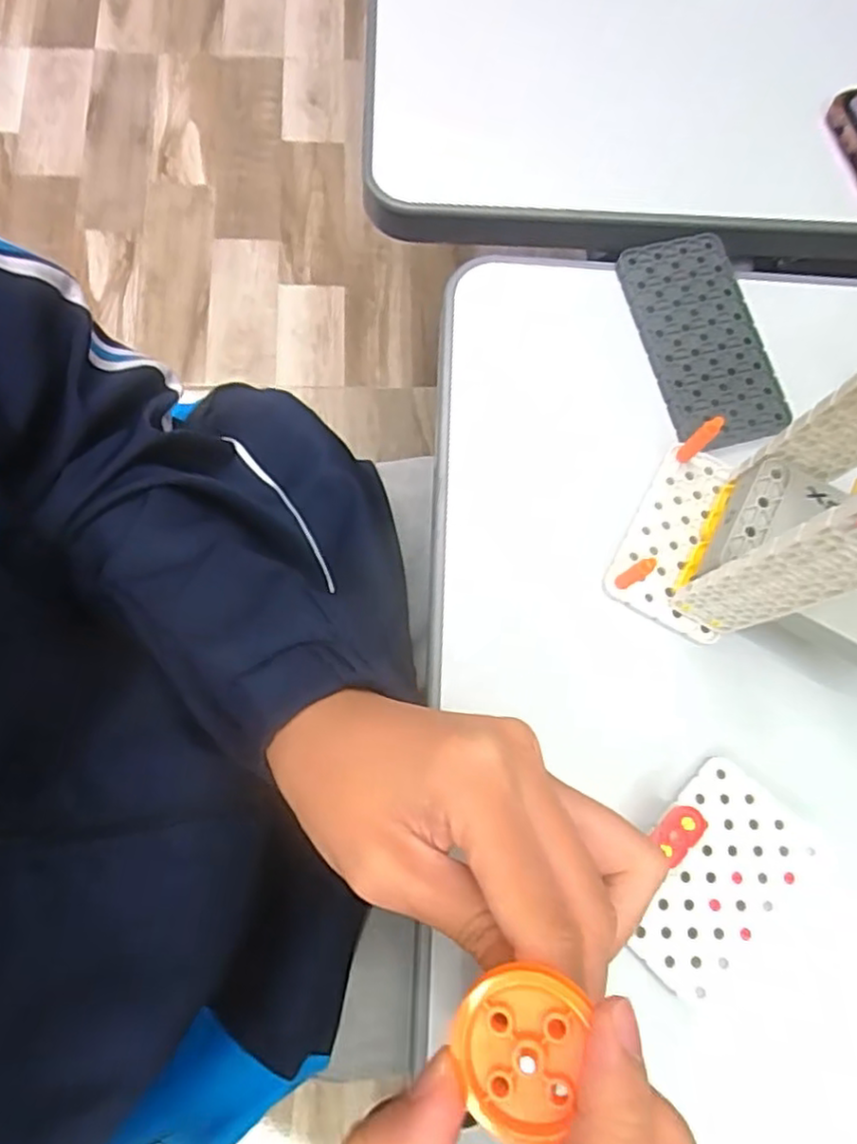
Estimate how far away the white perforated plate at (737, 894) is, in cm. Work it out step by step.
Edges: (785, 805), (644, 967)
Physical span ~ 7.7 cm
Span in pixels = sqrt((785 - 644)**2 + (967 - 805)**2) = 215 px
Focal length ~ 660 px
Distance from the camera = focal length * physical span / span in pixels = 660 * 7.7 / 215 = 23.6 cm
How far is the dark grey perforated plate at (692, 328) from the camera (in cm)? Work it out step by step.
Edges: (661, 243), (742, 444)
Physical span ~ 9.6 cm
Span in pixels = sqrt((742 - 661)**2 + (444 - 243)**2) = 217 px
Distance from the camera = focal length * physical span / span in pixels = 660 * 9.6 / 217 = 29.2 cm
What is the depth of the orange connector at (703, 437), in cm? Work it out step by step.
Edges: (677, 461), (723, 417)
Physical span ~ 2.6 cm
Span in pixels = sqrt((723 - 677)**2 + (461 - 417)**2) = 64 px
Distance from the camera = focal length * physical span / span in pixels = 660 * 2.6 / 64 = 26.8 cm
